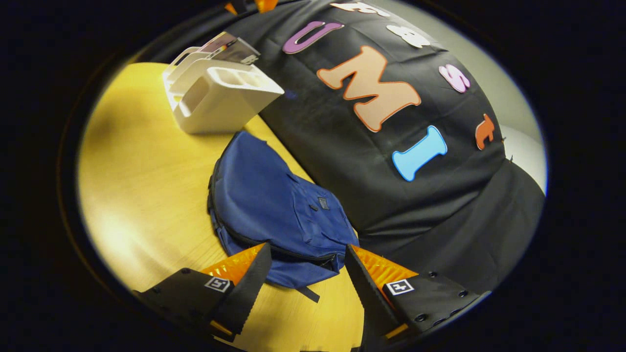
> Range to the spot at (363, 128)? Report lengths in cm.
Around 57.9 centimeters.
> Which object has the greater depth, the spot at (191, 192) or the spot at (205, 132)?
The spot at (205, 132).
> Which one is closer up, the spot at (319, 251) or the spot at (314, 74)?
The spot at (319, 251).
